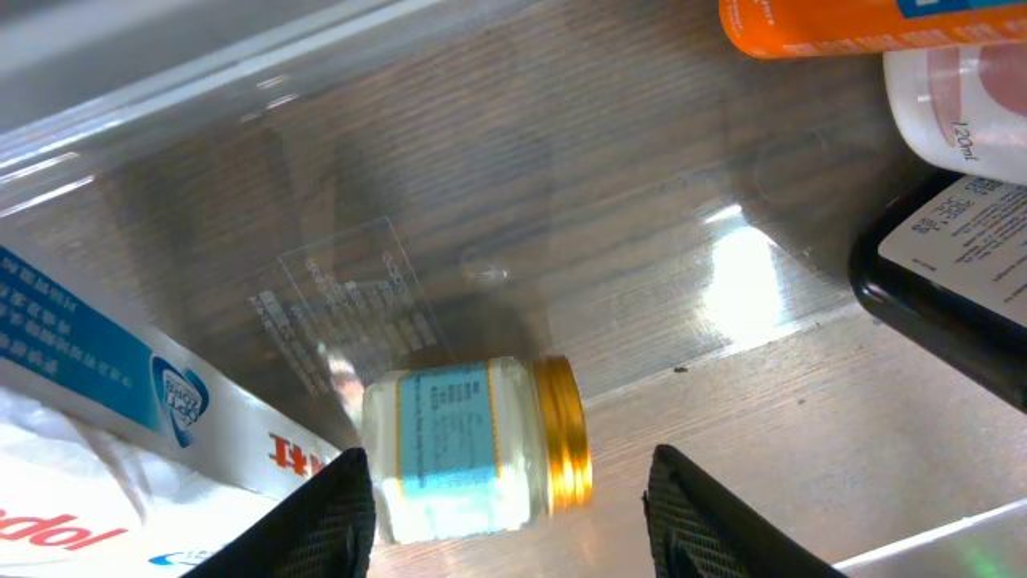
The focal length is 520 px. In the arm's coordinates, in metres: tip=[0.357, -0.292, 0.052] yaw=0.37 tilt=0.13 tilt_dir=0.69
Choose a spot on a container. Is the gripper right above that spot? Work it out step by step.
Container: pixel (475, 439)
Where the gripper would land: (495, 383)
Gap right in the image: about -0.005 m
Gap up in the image: about -0.009 m
Image right, in the arm's axes = (cos(yaw), sin(yaw)) = (cos(0.37), sin(0.37)) = (0.932, 0.362)
Image up, in the arm's axes = (-sin(yaw), cos(yaw)) = (-0.362, 0.932)
Move = gap right * image right + gap up * image up = -0.005 * (0.932, 0.362) + (-0.009) * (-0.362, 0.932) = (-0.001, -0.010) m
Goal = tip + move = (0.357, -0.292) + (-0.001, -0.010) = (0.356, -0.302) m
Distance to move = sqrt((-0.001)^2 + (-0.010)^2) = 0.010 m
Lined up (within 0.02 m)? 0.010 < 0.02, so yes
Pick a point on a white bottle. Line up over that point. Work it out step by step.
White bottle: pixel (957, 87)
Where the gripper would land: (495, 383)
Gap right in the image: about 0.097 m
Gap up in the image: about 0.065 m
Image right, in the arm's axes = (cos(yaw), sin(yaw)) = (cos(0.37), sin(0.37)) = (0.932, 0.362)
Image up, in the arm's axes = (-sin(yaw), cos(yaw)) = (-0.362, 0.932)
Move = gap right * image right + gap up * image up = 0.097 * (0.932, 0.362) + 0.065 * (-0.362, 0.932) = (0.067, 0.096) m
Goal = tip + move = (0.357, -0.292) + (0.067, 0.096) = (0.424, -0.196) m
Distance to move = sqrt(0.067^2 + 0.096^2) = 0.117 m
Lined up to begin with (within 0.02 m)? 0.117 >= 0.02, so no
